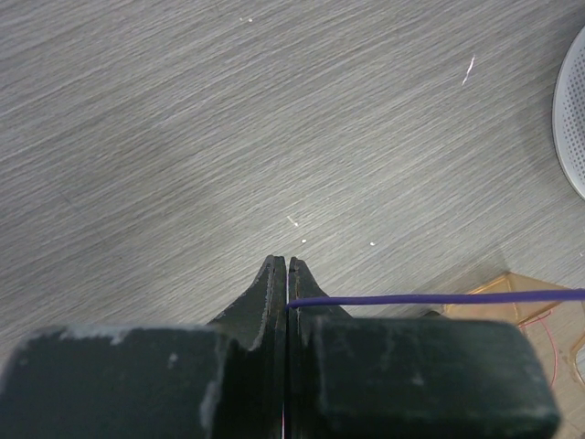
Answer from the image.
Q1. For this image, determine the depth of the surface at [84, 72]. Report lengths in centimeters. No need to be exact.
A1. It's about 23 cm away.

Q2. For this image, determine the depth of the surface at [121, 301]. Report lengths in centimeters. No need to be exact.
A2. It's about 25 cm away.

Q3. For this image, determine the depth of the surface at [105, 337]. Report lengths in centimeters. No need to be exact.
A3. It's about 3 cm away.

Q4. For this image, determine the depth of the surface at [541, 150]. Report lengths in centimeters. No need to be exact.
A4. It's about 31 cm away.

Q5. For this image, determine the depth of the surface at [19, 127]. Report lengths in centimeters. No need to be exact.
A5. It's about 23 cm away.

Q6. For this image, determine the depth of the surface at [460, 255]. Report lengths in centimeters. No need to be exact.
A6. It's about 30 cm away.

